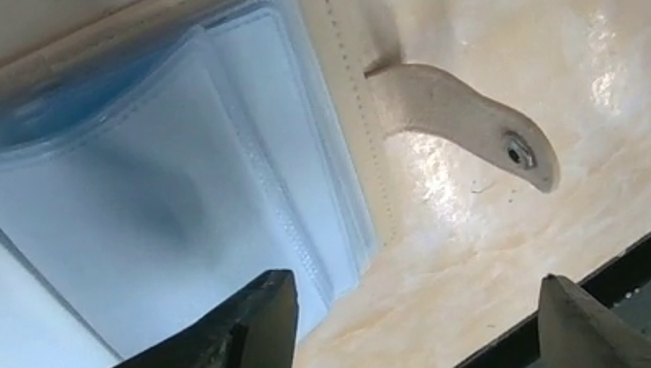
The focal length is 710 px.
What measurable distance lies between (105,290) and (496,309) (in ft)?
0.54

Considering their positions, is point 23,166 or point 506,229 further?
point 506,229

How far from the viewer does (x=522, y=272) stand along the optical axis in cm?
26.7

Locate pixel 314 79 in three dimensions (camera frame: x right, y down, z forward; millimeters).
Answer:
(-2, -24, 164)

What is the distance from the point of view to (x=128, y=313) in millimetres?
167

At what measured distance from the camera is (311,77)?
0.534 feet

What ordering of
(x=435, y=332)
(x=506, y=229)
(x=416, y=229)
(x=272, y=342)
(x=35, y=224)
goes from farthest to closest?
(x=435, y=332) > (x=506, y=229) > (x=416, y=229) > (x=35, y=224) > (x=272, y=342)

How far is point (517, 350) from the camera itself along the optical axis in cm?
31.4

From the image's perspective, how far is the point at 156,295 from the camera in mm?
167

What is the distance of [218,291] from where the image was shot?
0.574 ft

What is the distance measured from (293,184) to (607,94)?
11.4cm

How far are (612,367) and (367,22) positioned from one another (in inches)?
4.03

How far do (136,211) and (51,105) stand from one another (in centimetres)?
2.7

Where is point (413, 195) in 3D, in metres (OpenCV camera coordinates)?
(0.027, 0.003, 0.210)

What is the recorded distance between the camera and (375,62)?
17.4cm

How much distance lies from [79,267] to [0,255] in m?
0.02

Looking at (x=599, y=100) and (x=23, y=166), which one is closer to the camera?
(x=23, y=166)

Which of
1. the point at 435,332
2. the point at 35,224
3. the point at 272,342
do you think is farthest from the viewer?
the point at 435,332

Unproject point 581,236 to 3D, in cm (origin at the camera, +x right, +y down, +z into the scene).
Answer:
(10.2, 2.1, 27.1)

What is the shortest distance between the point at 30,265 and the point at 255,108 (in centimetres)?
5.8

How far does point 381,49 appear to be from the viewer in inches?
6.78

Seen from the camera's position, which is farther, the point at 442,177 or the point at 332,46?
the point at 442,177

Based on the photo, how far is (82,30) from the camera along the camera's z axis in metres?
0.14
